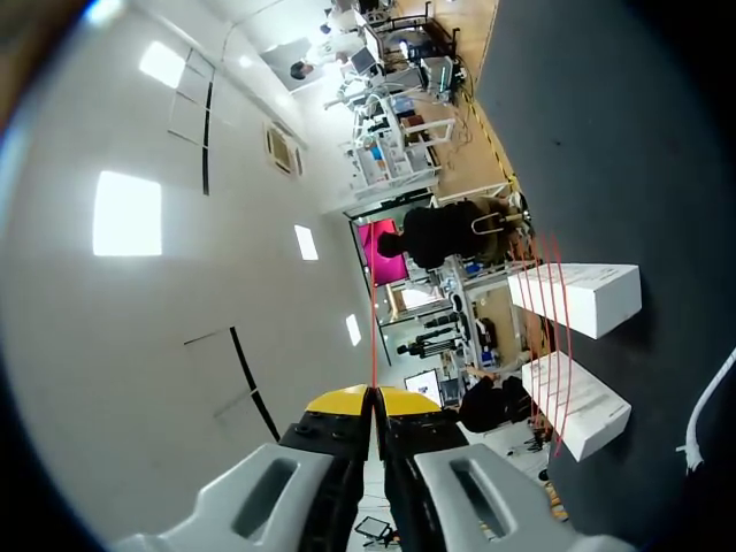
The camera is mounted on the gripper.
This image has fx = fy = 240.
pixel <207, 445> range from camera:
1.08 m
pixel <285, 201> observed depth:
3.42 m
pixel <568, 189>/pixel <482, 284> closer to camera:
pixel <568, 189>
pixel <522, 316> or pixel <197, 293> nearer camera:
pixel <197, 293>
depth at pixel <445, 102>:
2.14 m
